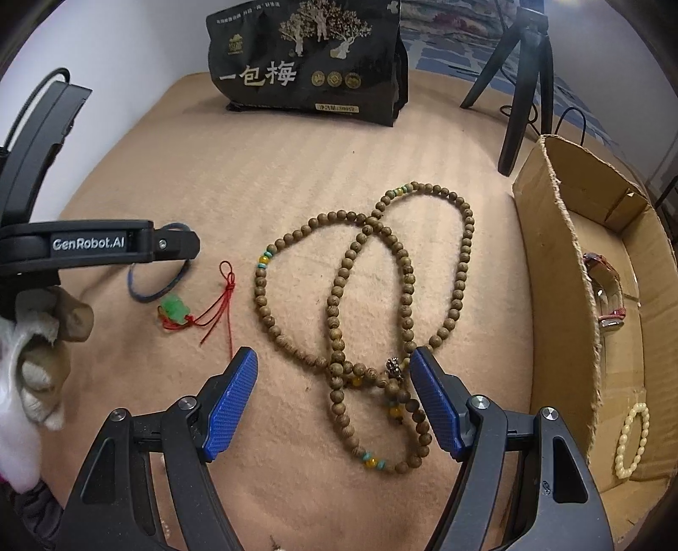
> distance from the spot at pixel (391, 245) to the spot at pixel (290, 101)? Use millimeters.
Approximately 207 mm
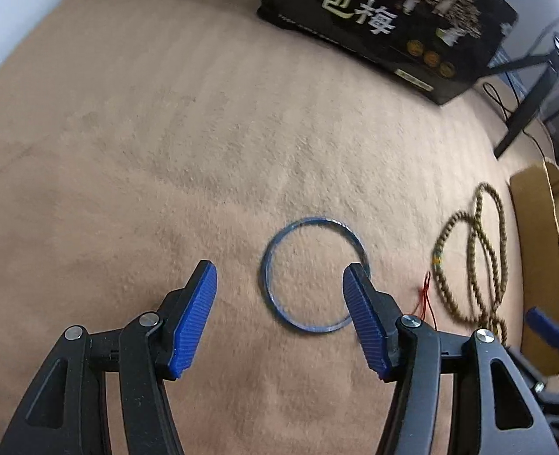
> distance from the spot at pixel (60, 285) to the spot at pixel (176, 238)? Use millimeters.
Approximately 81 mm
